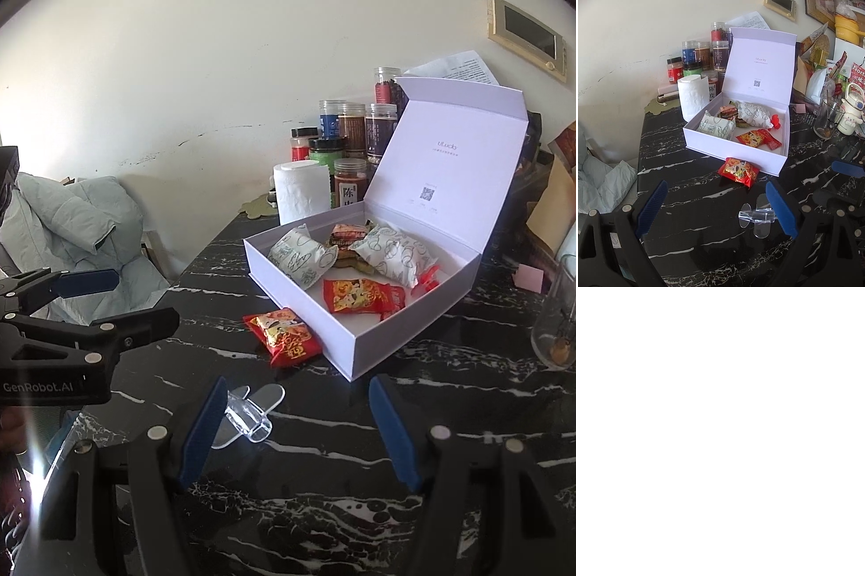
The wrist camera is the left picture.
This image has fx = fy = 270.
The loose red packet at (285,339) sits 25 cm from the camera.
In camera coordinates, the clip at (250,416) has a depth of 21 cm.
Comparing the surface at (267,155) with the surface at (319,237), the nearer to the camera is the surface at (319,237).
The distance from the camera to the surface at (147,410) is 23 cm.
